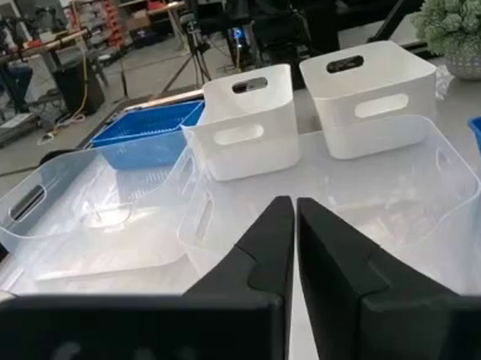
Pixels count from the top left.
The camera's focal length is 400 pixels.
Should the gripper head left in the camera's view if it wants to get sideways closer to the handle cutout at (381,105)?
A: yes
B: no
B: no
Which vertical edge of the frame is the closest one to the handle cutout, left or right?
A: left
B: right
B: right
